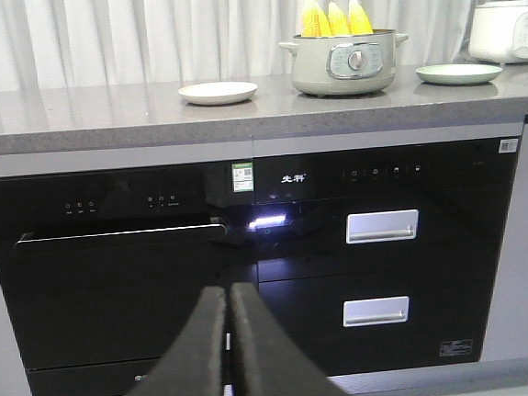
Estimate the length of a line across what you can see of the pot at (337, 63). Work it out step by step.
True size ≈ 22.9 cm
Endpoints: (292, 67), (394, 60)
Apparent size = √((394 − 292)² + (67 − 60)²) = 102 px
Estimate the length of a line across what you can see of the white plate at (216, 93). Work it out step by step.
True size ≈ 18.6 cm
Endpoints: (179, 93), (253, 93)
Apparent size = 253 − 179 = 74 px
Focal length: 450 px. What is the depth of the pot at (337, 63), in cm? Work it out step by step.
Depth = focal length × true size ÷ apparent size = 450 × 22.9 ÷ 102 = 101.0 cm
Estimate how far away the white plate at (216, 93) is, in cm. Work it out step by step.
Depth = focal length × true size ÷ apparent size = 450 × 18.6 ÷ 74 = 113.1 cm
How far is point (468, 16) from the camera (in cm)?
147.5
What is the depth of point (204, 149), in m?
0.956
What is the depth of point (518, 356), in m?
1.243
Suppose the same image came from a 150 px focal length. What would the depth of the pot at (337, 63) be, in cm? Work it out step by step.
Depth = focal length × true size ÷ apparent size = 150 × 22.9 ÷ 102 = 33.7 cm
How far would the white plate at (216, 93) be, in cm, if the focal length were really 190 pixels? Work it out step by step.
Depth = focal length × true size ÷ apparent size = 190 × 18.6 ÷ 74 = 47.8 cm
